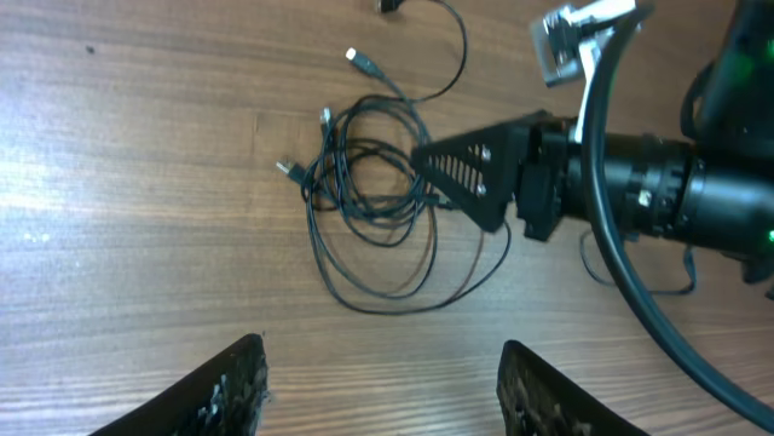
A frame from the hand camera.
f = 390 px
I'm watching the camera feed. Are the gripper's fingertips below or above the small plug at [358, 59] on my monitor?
below
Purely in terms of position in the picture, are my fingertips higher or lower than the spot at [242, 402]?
higher
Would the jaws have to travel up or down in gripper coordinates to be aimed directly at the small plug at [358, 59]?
up
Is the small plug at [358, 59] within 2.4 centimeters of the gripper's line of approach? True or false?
false
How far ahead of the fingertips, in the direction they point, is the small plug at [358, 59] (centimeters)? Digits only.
33.3
